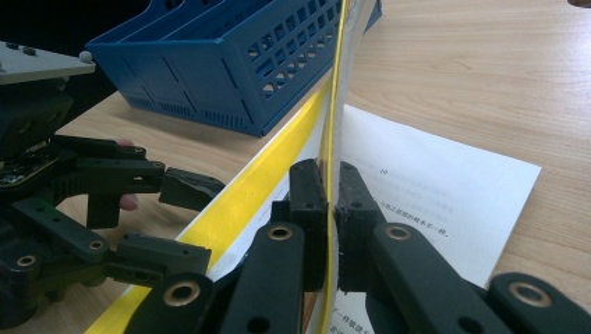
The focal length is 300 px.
Q: Can you see a white printed page? Reply YES or NO.
A: YES
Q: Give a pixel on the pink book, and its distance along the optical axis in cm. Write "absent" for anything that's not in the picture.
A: absent
Q: How far is the yellow book located at (244, 199) to pixel (145, 260), in cm? Roughly is fine. Tell me briefly. Write "absent" for anything that's not in the picture.
A: Estimated: 6 centimeters.
